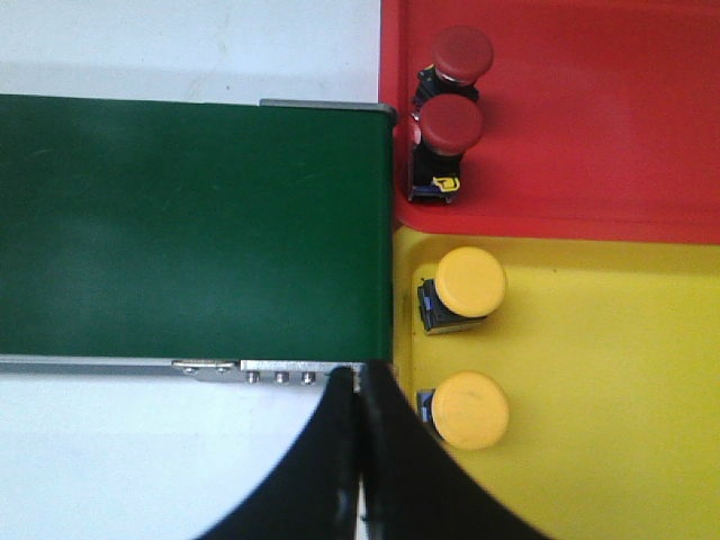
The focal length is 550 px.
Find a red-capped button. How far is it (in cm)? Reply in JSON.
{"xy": [451, 120], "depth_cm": 31.8}
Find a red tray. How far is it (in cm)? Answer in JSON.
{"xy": [599, 149], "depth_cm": 40.3}
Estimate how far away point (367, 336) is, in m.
0.285
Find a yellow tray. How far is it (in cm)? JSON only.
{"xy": [601, 340], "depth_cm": 35.9}
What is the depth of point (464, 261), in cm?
29.3
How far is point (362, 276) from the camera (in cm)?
29.6
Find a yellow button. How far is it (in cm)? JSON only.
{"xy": [470, 410], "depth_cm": 26.9}
